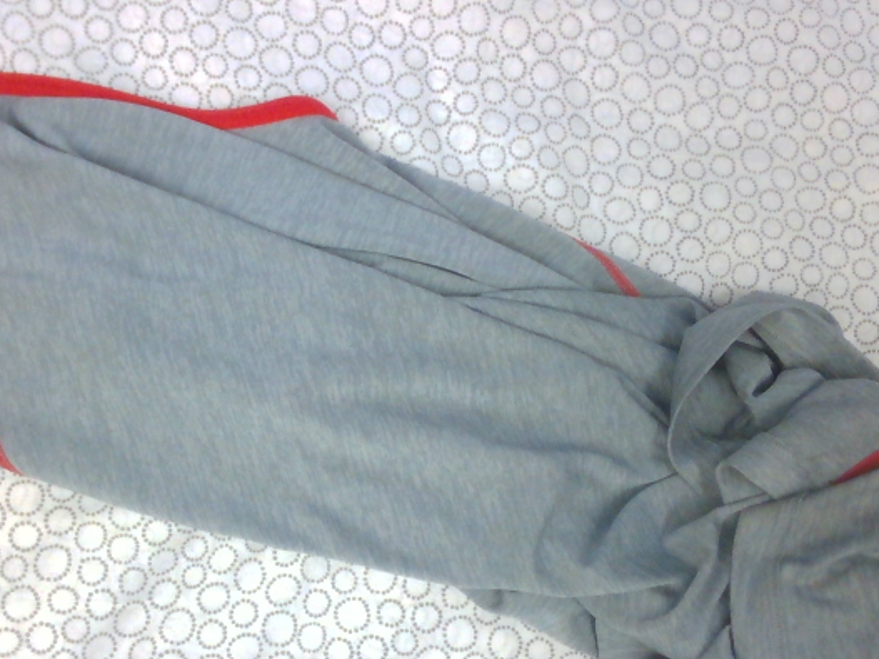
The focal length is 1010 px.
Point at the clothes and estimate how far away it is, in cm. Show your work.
Location: (314, 389)
Endpoints: (297, 550), (448, 184)
Size in the image = √((448 - 297)² + (550 - 184)²) = 396 px
True size ≈ 19.9 cm
Distance = focal length × true size / size in the image = 1010 × 19.9 / 396 = 50.8 cm
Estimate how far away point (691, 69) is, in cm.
53.5
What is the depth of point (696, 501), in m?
0.492
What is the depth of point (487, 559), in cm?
49.0
